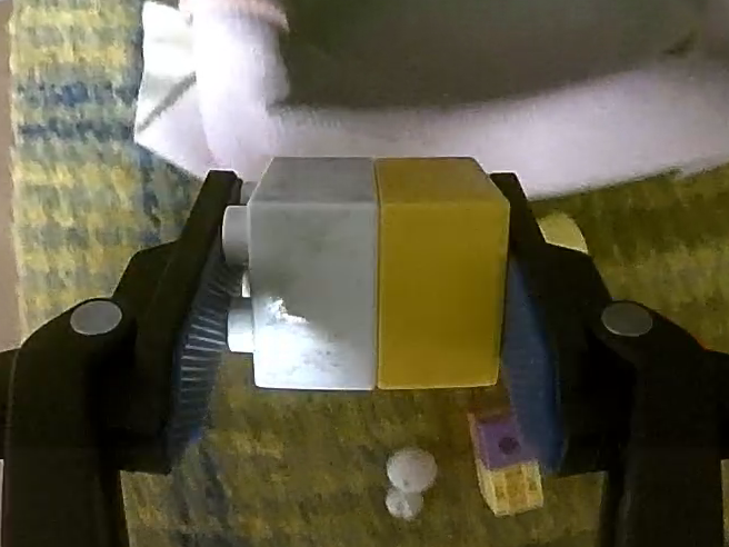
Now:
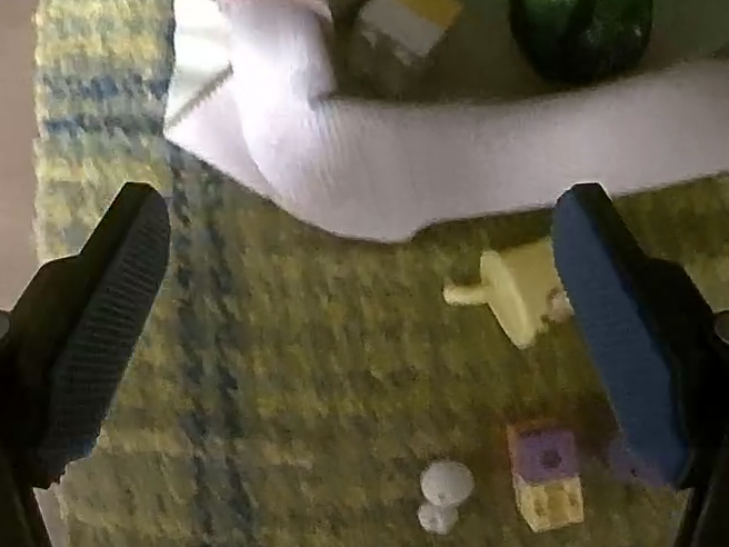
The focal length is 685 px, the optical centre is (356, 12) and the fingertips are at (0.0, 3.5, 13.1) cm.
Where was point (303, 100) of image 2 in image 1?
[262, 105]
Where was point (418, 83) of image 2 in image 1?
[375, 88]
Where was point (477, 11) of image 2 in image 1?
[432, 17]
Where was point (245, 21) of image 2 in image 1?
[206, 30]
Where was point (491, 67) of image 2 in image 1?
[447, 70]
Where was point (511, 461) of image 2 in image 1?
[473, 448]
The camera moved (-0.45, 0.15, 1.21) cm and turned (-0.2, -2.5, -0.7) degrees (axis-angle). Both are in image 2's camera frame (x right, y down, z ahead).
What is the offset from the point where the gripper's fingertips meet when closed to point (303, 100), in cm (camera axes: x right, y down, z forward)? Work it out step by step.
Same point in image 1: (262, 105)
Lens distortion: small
With the camera's turn undone = (262, 105) rotated by (0.2, 2.5, 0.7) degrees = (291, 101)
Shift in x = 291 − 303 = -12 px
Pixels from centre = 291 − 356 = -65 px
Depth = (focal length × move right − pixels from centre × move ahead) / shift = (685 × (-0.45) − (-65) × 1.21) / (-12) = (-308.25 − (-78.65)) / (-12) = -229.6 / (-12) = 19.1 cm
Right of the camera = (x − centre x) × depth / focal length = (303 − 356) × 19.1 / 685 = -1.5 cm
Down from the camera = (y − centre y) × depth / focal length = (100 − 12) × 19.1 / 685 = 2.5 cm
Offset = (right, down, depth) − fingertips = (-1.5, 2.5, 19.1) − (0.0, 3.5, 13.1) = (-1.5, -1.0, 6.0) cm
Between the fingers? no
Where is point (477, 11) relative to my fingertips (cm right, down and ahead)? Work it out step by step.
Same point in image 1: (432, 17)
Lens distortion: small
With the camera's turn undone = (432, 17) rotated by (0.2, 2.5, 0.7) degrees = (462, 16)
Shift in x = 462 − 477 = -15 px
Pixels from centre = 462 − 356 = 106 px
Depth = (focal length × move right − pixels from centre × move ahead) / shift = (685 × (-0.45) − 106 × 1.21) / (-15) = (-308.25 − 128.26) / (-15) = -436.51 / (-15) = 29.1 cm
Right of the camera = (x − centre x) × depth / focal length = (477 − 356) × 29.1 / 685 = 5.1 cm
Down from the camera = (y − centre y) × depth / focal length = (11 − 12) × 29.1 / 685 = 0.0 cm
Offset = (right, down, depth) − fingertips = (5.1, 0.0, 29.1) − (0.0, 3.5, 13.1) = (5.1, -3.5, 16.0) cm
Between the fingers? no
